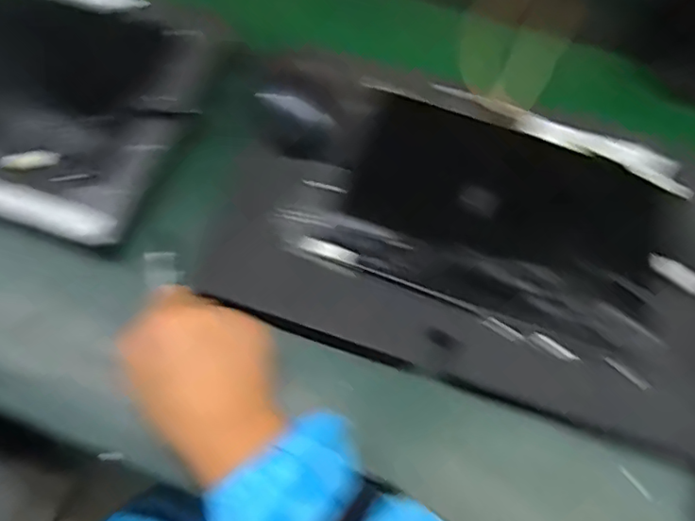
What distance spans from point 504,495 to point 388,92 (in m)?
0.33

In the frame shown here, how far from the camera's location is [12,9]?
0.50 m

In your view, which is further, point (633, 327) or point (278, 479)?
point (633, 327)

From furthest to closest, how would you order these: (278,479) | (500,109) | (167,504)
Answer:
(167,504)
(500,109)
(278,479)

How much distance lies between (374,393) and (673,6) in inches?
22.53

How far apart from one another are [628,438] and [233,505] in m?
0.29

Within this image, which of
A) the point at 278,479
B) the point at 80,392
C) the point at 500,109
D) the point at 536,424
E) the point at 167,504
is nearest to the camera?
the point at 278,479

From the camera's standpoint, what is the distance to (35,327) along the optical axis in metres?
0.42

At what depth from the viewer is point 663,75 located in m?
0.70

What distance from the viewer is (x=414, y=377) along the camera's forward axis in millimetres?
464

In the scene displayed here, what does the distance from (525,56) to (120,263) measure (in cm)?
39.2

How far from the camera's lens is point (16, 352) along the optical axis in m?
0.41

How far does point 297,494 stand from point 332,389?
0.15 meters

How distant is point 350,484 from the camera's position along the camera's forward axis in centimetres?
32.8

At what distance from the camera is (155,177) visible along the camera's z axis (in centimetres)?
45.5

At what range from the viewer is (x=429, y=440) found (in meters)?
0.46

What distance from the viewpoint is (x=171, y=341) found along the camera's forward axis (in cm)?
36.3

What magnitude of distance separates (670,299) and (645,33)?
1.317ft

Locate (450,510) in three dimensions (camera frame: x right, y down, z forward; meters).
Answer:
(0.076, 0.188, 0.441)

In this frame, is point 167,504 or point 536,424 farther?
point 167,504

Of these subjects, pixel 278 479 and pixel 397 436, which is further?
pixel 397 436

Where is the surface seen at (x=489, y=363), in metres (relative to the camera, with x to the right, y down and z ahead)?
(0.109, 0.081, 0.459)

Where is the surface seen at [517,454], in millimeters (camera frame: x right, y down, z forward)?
(125, 145, 443)
